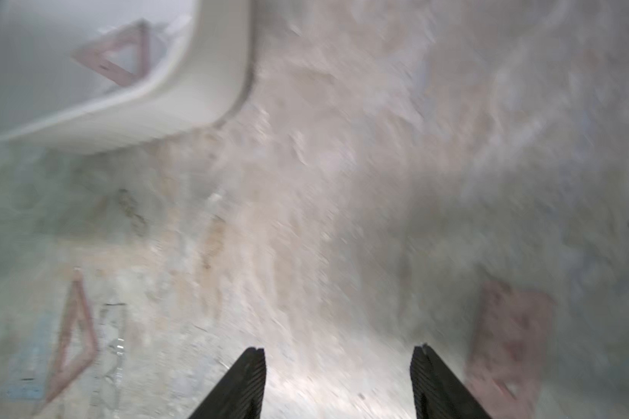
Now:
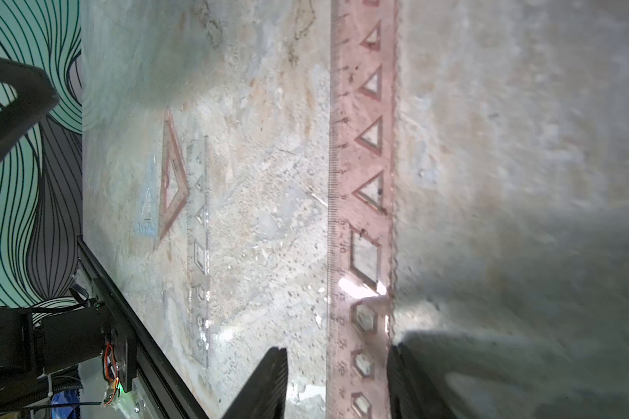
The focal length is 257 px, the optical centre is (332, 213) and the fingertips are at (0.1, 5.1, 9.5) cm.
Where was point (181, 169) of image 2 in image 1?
[89, 329]
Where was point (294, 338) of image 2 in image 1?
out of view
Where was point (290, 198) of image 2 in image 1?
[203, 364]
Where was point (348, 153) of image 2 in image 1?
[245, 337]
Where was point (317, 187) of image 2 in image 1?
[224, 357]
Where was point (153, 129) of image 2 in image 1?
[52, 284]
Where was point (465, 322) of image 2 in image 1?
out of view
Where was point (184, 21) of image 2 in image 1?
[107, 204]
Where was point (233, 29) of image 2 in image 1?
[158, 229]
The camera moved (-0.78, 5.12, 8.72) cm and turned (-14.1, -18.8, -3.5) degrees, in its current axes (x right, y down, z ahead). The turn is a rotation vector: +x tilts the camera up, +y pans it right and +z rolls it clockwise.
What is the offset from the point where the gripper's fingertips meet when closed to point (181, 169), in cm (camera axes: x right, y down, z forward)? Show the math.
Same point in image 1: (89, 329)
Lens distortion: small, but non-square pixels can throw off triangulation
Depth ≈ 20.3 cm
Right of the camera ≈ -12.0 cm
Down from the camera ≈ -3.3 cm
From the fingertips = (right, down, depth) - fingertips = (-12.0, -3.3, 20.3) - (0.1, 5.1, 9.5) = (-12.1, -8.4, 10.8) cm
Would closing now pinch that exact spot? no
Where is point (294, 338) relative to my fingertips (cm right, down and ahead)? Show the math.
Same point in image 1: out of view, so can't triangulate
Depth ≈ 12.9 cm
Right of the camera ≈ -1.9 cm
Down from the camera ≈ 5.8 cm
From the fingertips = (right, down, depth) - fingertips = (-1.9, 5.8, 12.9) - (0.1, 5.1, 9.5) = (-2.0, 0.7, 3.4) cm
Would closing now pinch that exact spot? no
